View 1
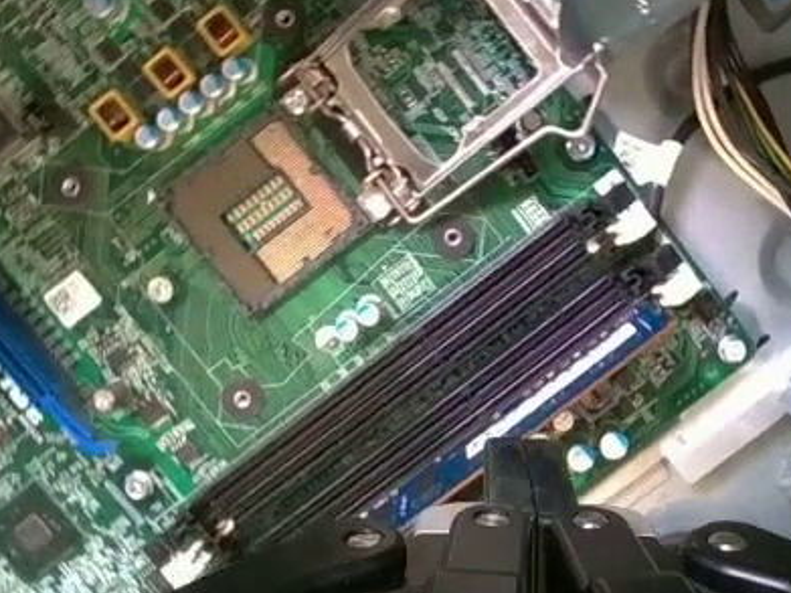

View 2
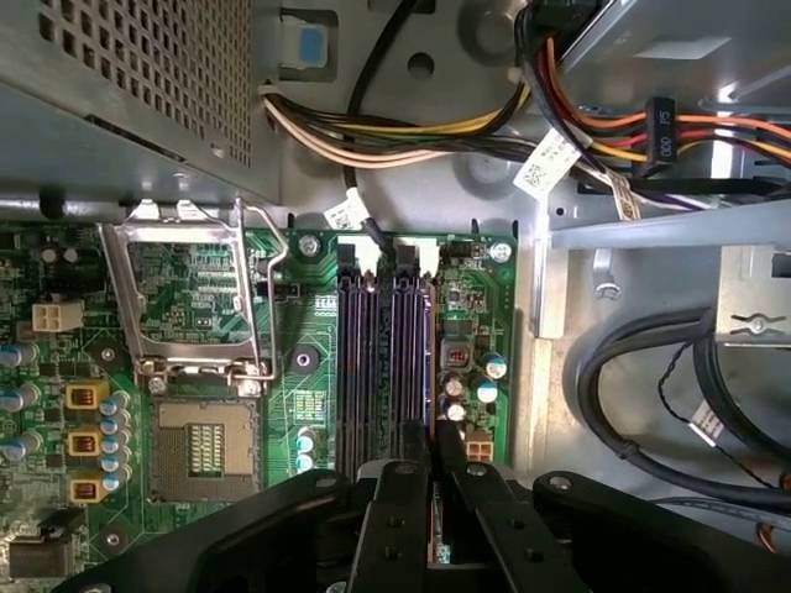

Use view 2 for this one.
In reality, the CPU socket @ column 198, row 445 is forty millimetres wide.
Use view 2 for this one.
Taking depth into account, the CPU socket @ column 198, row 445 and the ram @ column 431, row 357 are ninety-eight millimetres apart.
